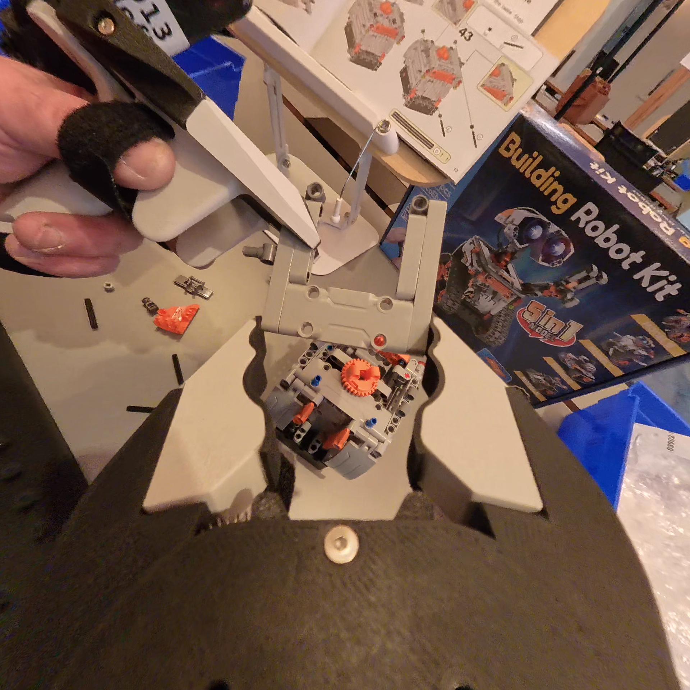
Q1. Measure the block model at column 343, row 406 to the orange gear at column 360, row 375, straight line.
(1) 0.009 meters
(2) 0.047 meters
(3) 0.016 meters
(4) 0.027 meters
A1. 4

Q2. What's the distance from my viewpoint to the orange gear at column 360, row 375?
(1) 0.216 meters
(2) 0.132 meters
A2. 1

Q3. Say the depth of the desk at column 85, row 373.
(1) 0.124 meters
(2) 0.064 meters
(3) 0.241 meters
A3. 3

Q4. Find the distance between the block model at column 343, row 406 and the camera.
(1) 0.106 meters
(2) 0.389 meters
(3) 0.745 meters
(4) 0.203 meters
A4. 4

Q5. Pixel column 256, row 206 and pixel column 676, row 427: which one is nearer to the camera?
(1) pixel column 676, row 427
(2) pixel column 256, row 206
A5. 2

Q6. The desk at column 85, row 373 to pixel column 556, row 158, how far?
(1) 0.228 meters
(2) 0.445 meters
(3) 0.060 meters
(4) 0.117 meters
A6. 2

Q7. Which one is less deep in the scene, pixel column 481, row 254 or pixel column 69, row 383?
(1) pixel column 481, row 254
(2) pixel column 69, row 383
A7. 2

Q8. From this vantage point, how far off is pixel column 28, row 589?
(1) 0.165 meters
(2) 0.241 meters
(3) 0.077 meters
(4) 0.113 meters
A8. 1

